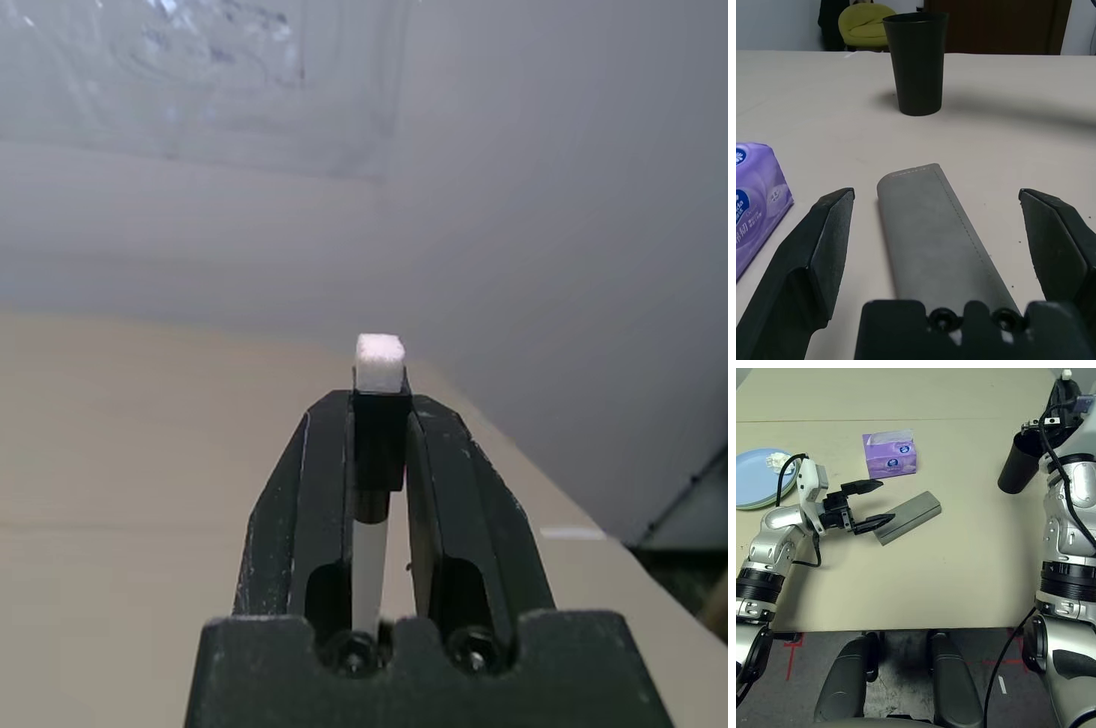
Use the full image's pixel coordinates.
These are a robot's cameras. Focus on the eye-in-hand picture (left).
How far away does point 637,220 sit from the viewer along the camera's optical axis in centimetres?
135.2

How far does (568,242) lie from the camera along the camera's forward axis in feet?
4.341

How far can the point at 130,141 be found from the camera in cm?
99.9

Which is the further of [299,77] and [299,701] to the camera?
[299,77]

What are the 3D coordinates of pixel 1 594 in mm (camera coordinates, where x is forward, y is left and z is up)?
(350, 224, -143)

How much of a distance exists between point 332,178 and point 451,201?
248 mm

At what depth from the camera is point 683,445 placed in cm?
167.9

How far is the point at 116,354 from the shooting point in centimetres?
82.6

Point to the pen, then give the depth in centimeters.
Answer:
(378,368), 12.7 centimeters

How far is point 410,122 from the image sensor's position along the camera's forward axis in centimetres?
112.9

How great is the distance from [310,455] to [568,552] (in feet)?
1.564

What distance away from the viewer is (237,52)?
3.298 feet

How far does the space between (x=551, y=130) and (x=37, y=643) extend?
1.225 meters

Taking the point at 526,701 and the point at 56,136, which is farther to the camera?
the point at 56,136

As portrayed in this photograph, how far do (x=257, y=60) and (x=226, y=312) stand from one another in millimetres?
455

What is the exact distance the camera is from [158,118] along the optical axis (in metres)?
1.000

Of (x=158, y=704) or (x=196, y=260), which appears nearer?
(x=158, y=704)

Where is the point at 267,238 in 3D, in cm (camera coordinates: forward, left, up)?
(112.1, 18.3, 23.7)
